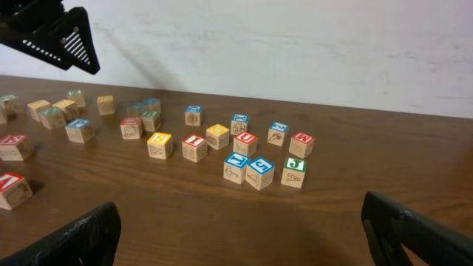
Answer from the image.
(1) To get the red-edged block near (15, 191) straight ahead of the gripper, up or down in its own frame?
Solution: Down
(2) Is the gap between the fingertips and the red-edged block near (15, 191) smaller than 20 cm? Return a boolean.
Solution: False
